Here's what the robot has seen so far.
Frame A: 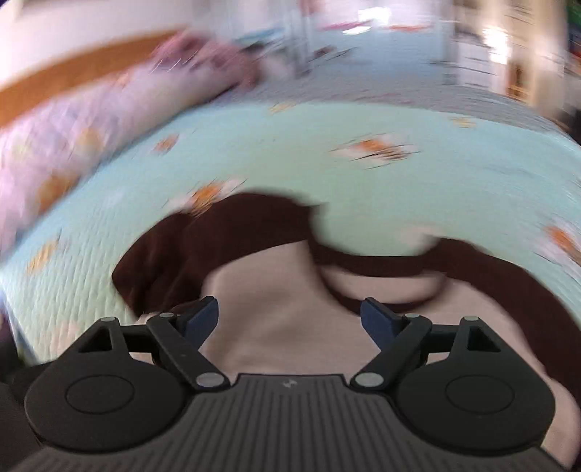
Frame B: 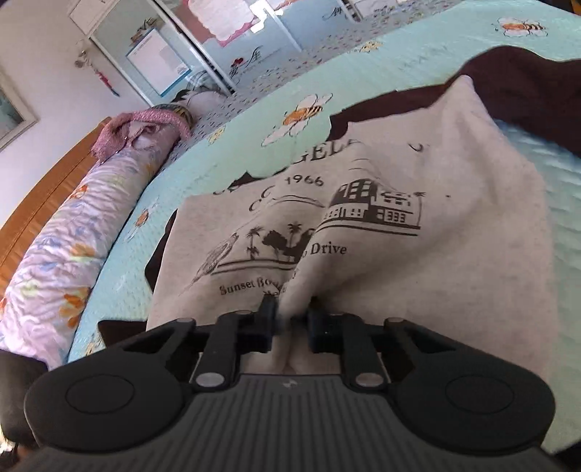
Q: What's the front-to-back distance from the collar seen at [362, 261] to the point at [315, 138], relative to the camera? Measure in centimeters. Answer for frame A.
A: 27 cm
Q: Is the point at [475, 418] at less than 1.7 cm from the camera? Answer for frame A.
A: no
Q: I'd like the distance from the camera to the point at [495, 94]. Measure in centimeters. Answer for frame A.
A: 93 cm
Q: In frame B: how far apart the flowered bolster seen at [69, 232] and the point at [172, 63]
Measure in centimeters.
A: 198 cm
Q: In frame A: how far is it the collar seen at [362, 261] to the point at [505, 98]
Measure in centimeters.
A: 134 cm
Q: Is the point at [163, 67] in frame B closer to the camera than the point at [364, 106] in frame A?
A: no
